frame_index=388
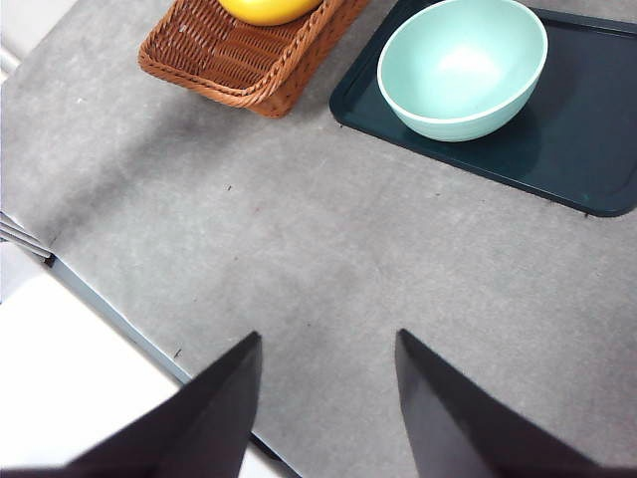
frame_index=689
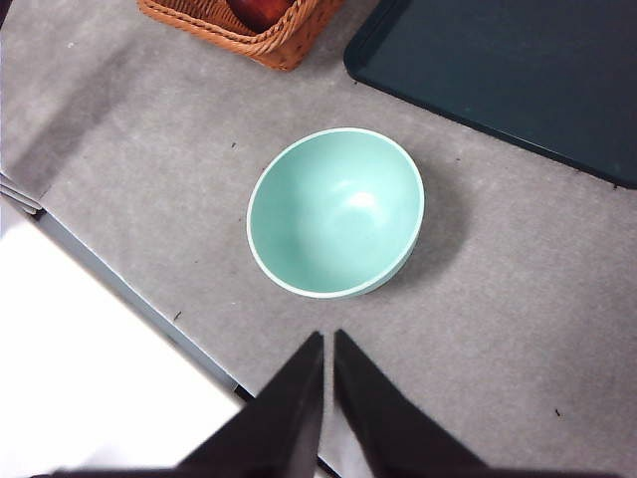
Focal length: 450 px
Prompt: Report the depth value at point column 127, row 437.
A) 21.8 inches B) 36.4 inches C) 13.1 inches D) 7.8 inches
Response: C) 13.1 inches

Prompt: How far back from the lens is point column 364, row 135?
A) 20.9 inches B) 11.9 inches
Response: B) 11.9 inches

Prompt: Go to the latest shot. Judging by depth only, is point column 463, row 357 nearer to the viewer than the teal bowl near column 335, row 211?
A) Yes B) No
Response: A) Yes

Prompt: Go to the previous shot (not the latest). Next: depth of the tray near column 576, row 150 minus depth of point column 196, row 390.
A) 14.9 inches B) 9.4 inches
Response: B) 9.4 inches

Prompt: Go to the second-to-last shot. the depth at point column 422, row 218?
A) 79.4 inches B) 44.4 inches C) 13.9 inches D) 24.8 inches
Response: C) 13.9 inches

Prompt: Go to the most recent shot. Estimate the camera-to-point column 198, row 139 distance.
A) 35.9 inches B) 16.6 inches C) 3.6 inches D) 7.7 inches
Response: B) 16.6 inches

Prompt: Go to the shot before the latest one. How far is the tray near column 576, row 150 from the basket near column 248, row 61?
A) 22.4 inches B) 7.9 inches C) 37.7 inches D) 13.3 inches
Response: D) 13.3 inches

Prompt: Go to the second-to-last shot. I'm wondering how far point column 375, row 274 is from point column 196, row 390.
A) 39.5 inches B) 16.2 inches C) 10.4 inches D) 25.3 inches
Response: C) 10.4 inches

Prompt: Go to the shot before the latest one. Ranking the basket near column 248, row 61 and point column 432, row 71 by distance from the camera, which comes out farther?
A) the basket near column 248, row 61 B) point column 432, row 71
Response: A) the basket near column 248, row 61

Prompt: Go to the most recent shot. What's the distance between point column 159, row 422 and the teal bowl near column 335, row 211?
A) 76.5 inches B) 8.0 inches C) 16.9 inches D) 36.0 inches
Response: B) 8.0 inches

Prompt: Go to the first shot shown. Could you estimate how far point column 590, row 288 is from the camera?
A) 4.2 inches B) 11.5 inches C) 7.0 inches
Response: B) 11.5 inches

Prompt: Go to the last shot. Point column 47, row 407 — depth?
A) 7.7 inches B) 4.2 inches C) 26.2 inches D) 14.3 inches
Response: D) 14.3 inches

